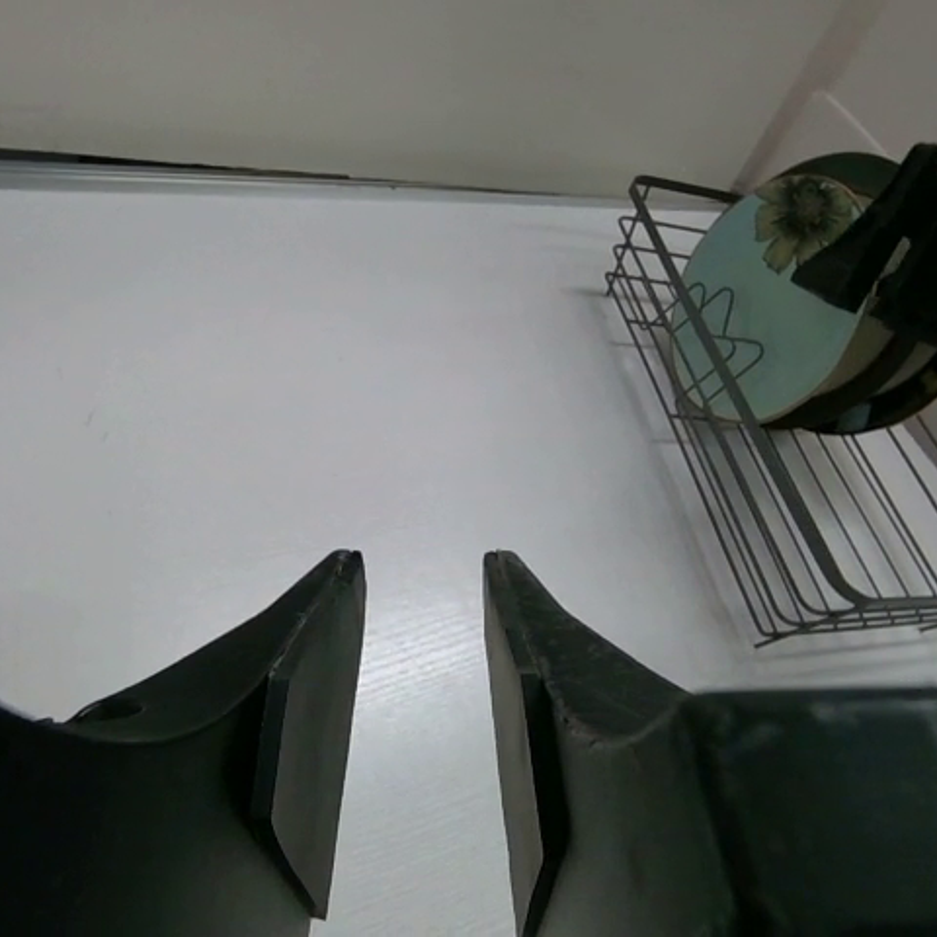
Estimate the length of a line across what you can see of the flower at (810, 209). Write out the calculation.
Physical size ≈ 7.6 cm
Edges: (756, 236), (847, 191)
Size in the image = √((847 - 756)² + (236 - 191)²) = 102 px
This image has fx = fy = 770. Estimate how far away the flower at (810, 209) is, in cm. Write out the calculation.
Depth = focal length · physical size / size in the image = 770 · 7.6 / 102 = 57.4 cm
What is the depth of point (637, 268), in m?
0.777
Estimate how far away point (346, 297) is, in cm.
60.6
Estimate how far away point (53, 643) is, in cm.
38.4
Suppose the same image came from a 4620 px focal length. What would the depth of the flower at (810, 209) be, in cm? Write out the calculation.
Depth = focal length · physical size / size in the image = 4620 · 7.6 / 102 = 344.2 cm
